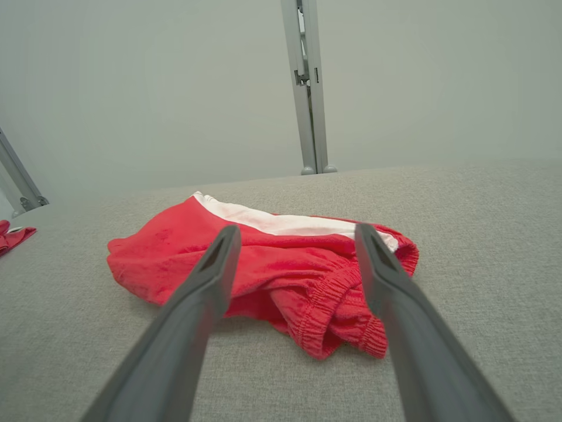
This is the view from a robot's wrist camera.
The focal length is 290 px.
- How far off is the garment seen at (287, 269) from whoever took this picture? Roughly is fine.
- Roughly 0.22 meters.
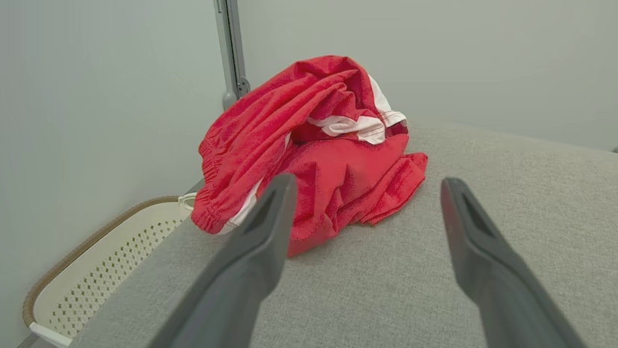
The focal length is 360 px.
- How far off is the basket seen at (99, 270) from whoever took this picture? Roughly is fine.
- Roughly 0.64 meters.
